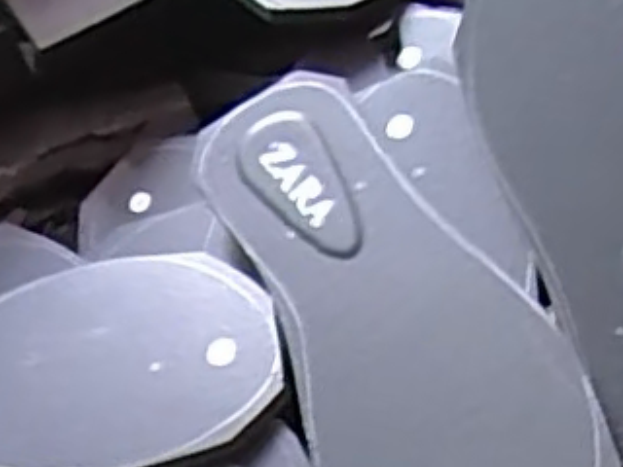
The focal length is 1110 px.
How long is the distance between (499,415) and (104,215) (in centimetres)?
23.0

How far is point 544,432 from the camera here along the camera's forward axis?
1.265 feet

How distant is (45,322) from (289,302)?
0.354 ft

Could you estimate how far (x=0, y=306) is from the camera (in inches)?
19.19

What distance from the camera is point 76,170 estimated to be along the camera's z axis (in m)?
0.578

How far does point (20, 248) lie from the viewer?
524mm

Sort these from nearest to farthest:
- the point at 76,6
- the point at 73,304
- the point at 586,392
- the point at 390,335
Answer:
the point at 586,392, the point at 390,335, the point at 73,304, the point at 76,6

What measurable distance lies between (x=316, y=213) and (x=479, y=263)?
0.074m

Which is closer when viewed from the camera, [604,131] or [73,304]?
[604,131]

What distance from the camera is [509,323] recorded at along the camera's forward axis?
409 millimetres

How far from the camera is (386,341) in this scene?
16.73 inches

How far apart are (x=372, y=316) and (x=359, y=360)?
1.9cm

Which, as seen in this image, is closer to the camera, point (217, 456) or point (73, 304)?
point (217, 456)

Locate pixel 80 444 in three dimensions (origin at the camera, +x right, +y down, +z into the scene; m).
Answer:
(-0.088, 0.080, 0.431)

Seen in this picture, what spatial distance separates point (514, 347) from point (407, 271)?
5.4 centimetres

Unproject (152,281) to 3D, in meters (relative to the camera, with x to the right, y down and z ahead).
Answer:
(-0.067, 0.020, 0.473)

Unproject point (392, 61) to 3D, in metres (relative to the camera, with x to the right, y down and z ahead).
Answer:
(0.037, -0.079, 0.507)

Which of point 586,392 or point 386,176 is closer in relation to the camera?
point 586,392

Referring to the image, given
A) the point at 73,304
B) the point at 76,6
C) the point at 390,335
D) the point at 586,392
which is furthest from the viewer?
the point at 76,6

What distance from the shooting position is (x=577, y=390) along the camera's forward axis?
38.7 cm

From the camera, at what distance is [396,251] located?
44.0cm

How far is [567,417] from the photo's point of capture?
1.262 feet

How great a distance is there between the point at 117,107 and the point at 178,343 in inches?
7.12
